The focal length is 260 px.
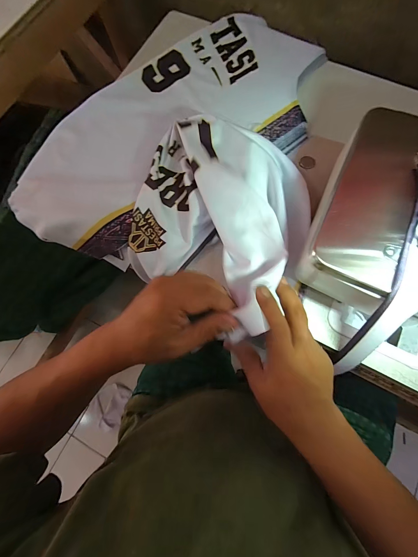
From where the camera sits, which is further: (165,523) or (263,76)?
(263,76)

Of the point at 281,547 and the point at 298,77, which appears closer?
the point at 281,547

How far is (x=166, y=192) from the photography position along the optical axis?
37.1 centimetres

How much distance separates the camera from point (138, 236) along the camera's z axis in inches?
14.46

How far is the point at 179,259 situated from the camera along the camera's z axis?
36.4 cm

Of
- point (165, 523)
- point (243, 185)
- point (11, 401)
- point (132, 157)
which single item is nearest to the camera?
point (165, 523)

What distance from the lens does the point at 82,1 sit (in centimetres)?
53.0

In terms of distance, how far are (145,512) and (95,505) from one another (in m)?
0.04

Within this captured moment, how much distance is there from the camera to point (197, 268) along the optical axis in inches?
14.29

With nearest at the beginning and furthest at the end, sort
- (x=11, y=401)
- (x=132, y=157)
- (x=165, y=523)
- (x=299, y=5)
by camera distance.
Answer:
(x=165, y=523)
(x=11, y=401)
(x=132, y=157)
(x=299, y=5)

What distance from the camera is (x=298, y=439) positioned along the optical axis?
0.26 meters

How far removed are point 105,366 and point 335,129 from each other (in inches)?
18.68

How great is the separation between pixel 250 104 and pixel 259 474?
513 mm

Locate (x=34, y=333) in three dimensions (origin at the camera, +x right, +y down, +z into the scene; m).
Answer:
(-0.765, 0.240, 1.144)

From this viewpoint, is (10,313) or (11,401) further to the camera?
(10,313)

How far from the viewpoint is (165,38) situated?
50.7cm

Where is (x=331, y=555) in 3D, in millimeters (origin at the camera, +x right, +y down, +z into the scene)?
(99, 223, 204)

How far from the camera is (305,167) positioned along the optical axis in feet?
1.31

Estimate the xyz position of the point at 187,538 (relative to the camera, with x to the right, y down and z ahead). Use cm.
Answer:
(-1.4, 17.6, 17.4)

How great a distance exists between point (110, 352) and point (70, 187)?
28.2cm

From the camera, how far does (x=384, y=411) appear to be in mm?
481

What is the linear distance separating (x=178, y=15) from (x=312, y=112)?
352mm

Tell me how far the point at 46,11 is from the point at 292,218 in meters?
0.58
